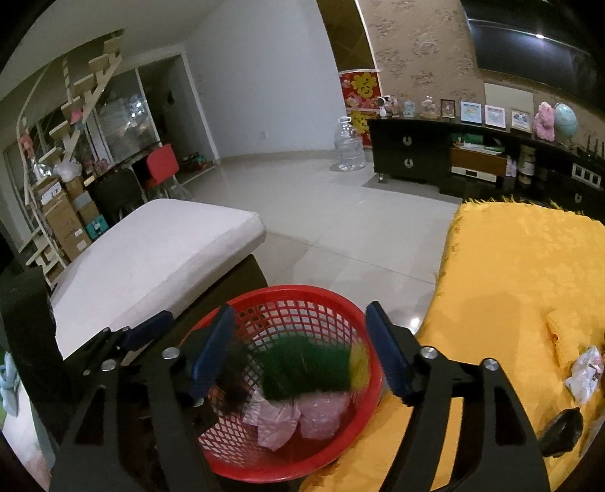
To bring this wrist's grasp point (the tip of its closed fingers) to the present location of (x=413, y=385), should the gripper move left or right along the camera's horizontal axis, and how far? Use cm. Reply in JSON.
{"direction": "right", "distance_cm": 3.6}

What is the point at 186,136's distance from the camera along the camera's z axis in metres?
3.538

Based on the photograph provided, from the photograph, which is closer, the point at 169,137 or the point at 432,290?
the point at 432,290

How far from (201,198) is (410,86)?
2139 millimetres

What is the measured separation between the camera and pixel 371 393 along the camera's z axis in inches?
5.25

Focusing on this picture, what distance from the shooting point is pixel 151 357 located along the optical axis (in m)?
0.384

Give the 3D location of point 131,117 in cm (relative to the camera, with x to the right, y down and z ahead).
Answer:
(-234.9, -183.1, 220.3)

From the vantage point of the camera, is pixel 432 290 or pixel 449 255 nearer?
pixel 449 255

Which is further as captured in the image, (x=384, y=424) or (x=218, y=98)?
(x=218, y=98)

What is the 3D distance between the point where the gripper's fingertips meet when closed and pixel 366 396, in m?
0.079

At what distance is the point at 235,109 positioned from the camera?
8.132 feet

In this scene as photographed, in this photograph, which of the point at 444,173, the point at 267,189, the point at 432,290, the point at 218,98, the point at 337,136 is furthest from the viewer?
the point at 218,98

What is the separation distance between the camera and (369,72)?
1317 mm

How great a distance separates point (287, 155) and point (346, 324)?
2453 mm

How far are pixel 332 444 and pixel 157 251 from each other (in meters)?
0.523

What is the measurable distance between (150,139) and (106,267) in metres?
3.066

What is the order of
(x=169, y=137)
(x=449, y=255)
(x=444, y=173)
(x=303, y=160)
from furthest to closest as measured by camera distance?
(x=169, y=137) → (x=303, y=160) → (x=444, y=173) → (x=449, y=255)

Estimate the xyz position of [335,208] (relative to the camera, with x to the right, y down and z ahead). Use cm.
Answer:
(20.0, -23.3, 132.5)

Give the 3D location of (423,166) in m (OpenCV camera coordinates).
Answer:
(0.719, -0.484, 1.176)

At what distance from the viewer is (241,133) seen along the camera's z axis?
2690 mm

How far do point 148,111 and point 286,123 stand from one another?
212.3cm

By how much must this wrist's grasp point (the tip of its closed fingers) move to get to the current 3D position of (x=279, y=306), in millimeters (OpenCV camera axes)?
(-26, 30, 135)

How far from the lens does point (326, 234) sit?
3.768 feet

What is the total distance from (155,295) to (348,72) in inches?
75.15

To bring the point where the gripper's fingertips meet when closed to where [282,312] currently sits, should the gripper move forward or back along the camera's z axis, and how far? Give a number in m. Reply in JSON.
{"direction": "forward", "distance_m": 0.146}

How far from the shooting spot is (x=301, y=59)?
1566 mm

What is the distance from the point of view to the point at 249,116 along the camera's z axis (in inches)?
95.23
